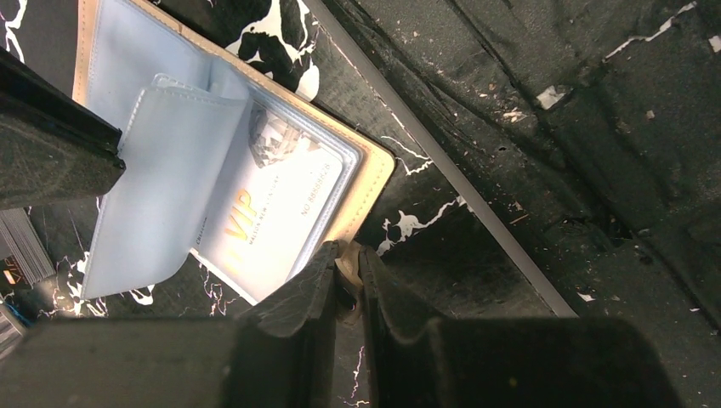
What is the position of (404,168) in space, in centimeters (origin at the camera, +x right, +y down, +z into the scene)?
(1.8, -1.4, 13.2)

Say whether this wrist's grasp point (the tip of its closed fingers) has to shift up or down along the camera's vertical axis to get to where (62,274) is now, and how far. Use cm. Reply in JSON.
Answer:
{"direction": "down", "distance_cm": 3.3}

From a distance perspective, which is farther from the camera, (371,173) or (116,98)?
(116,98)

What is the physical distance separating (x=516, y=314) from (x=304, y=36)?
126 millimetres

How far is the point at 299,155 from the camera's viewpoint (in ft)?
0.451

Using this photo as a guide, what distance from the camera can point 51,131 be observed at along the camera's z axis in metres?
0.097

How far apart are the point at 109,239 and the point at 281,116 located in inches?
2.99

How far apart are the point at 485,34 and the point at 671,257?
8.8cm

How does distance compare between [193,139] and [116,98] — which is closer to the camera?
[193,139]

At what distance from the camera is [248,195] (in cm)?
15.4

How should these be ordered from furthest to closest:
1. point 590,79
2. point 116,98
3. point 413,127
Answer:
point 116,98 → point 413,127 → point 590,79

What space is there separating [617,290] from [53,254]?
1.120 feet

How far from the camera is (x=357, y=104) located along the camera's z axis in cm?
13.1

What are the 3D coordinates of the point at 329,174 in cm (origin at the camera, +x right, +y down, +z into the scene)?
(-0.9, -1.2, 13.5)

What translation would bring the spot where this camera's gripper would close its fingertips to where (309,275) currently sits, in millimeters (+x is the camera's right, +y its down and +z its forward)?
(-10, 2, -45)

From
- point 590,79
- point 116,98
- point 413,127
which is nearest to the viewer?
point 590,79

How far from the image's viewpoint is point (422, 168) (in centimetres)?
12.9

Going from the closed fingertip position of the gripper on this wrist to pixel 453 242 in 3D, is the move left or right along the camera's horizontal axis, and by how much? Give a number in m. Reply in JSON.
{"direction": "right", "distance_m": 0.039}

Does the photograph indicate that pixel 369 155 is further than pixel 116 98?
No

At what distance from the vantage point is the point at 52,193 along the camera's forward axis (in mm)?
103

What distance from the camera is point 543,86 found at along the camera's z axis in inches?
4.26

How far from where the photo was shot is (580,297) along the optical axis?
13.3cm

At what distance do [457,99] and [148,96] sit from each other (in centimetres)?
10.0

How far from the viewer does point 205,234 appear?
0.173 m

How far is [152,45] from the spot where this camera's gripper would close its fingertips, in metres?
0.118

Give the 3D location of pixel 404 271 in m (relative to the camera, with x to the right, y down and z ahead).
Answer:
(0.020, 0.026, 0.147)

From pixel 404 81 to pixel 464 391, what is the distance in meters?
0.117
